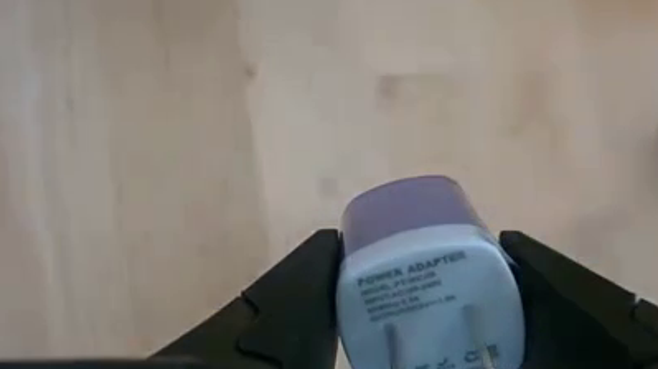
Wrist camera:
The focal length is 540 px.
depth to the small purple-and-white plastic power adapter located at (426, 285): 84mm.
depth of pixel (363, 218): 98mm.
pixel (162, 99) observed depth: 184mm.
